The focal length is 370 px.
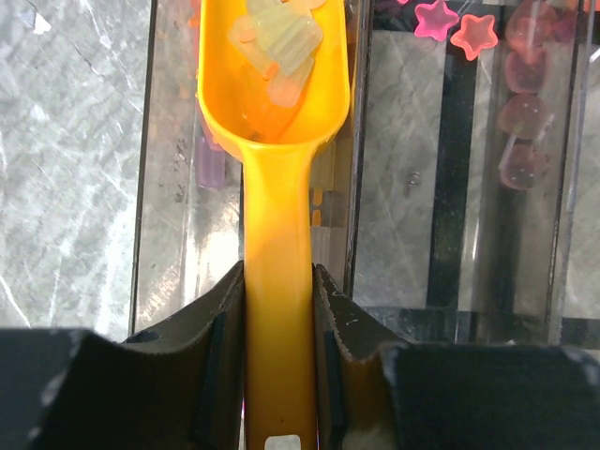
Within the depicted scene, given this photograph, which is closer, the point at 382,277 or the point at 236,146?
the point at 236,146

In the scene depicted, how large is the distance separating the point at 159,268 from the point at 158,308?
0.074 feet

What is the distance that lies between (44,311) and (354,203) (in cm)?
18.3

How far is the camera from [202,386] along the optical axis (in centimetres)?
6.6

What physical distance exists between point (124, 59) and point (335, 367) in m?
0.204

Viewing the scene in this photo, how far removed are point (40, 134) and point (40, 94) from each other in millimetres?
22

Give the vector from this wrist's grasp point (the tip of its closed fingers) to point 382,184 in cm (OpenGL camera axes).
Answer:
(5.1, 4.1, -4.7)

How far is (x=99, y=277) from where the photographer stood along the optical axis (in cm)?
20.3

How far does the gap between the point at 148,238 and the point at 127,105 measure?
73 millimetres

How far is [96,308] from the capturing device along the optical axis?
20.4 cm

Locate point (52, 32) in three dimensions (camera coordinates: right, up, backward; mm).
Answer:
(-133, 106, -196)

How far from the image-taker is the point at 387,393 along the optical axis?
3.9 cm

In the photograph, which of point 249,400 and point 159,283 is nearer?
point 249,400

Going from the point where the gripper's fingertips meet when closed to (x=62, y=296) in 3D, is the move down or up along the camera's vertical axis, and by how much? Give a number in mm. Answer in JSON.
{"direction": "down", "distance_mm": 21}

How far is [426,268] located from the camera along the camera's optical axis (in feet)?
0.650

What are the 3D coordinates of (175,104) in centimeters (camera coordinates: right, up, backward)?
(-6.6, 6.6, -19.7)

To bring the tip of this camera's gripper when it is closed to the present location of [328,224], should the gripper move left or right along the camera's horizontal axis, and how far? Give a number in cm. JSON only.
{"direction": "right", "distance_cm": 2.2}

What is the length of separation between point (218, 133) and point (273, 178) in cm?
2.9

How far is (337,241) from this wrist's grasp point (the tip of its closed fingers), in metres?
0.054

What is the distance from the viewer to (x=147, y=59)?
196 mm

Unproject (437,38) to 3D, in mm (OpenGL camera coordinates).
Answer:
(72, 97, -188)

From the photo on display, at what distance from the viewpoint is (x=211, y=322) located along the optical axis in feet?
0.280

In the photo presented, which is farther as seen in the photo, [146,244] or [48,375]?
[146,244]

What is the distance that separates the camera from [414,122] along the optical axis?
0.636ft

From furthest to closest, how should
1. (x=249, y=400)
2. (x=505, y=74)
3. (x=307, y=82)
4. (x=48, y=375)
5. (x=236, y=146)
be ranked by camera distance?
(x=505, y=74) → (x=307, y=82) → (x=236, y=146) → (x=249, y=400) → (x=48, y=375)

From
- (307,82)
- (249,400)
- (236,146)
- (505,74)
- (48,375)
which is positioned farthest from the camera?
(505,74)

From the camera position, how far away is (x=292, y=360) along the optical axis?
115mm
